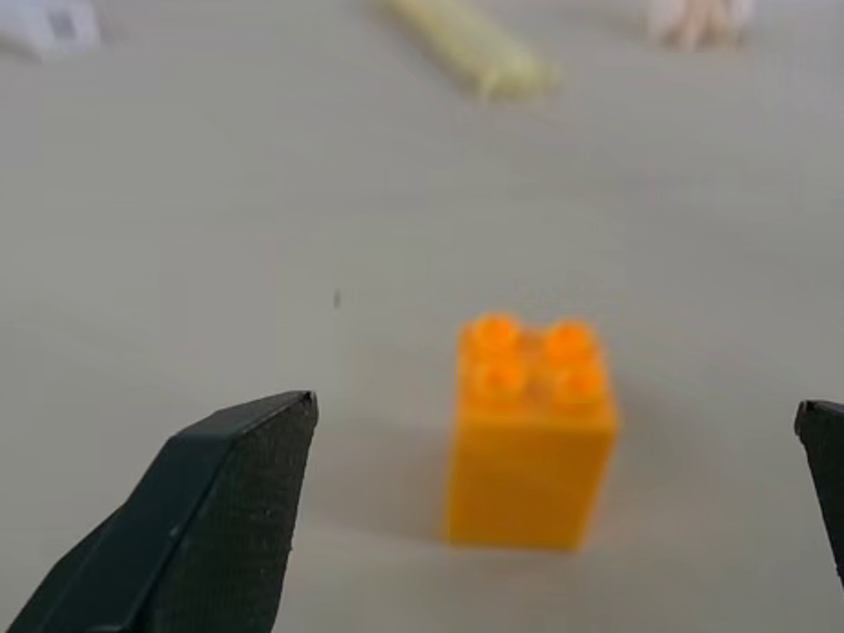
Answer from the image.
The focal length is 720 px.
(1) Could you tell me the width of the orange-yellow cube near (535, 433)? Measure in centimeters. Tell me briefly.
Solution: The orange-yellow cube near (535, 433) is roughly 3 cm across.
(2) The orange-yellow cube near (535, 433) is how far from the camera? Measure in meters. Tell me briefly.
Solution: The z-distance from the camera to the orange-yellow cube near (535, 433) is 0.14 m.
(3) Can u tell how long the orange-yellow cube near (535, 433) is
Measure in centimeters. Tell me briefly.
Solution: The estimated length of the orange-yellow cube near (535, 433) is 5 cm.
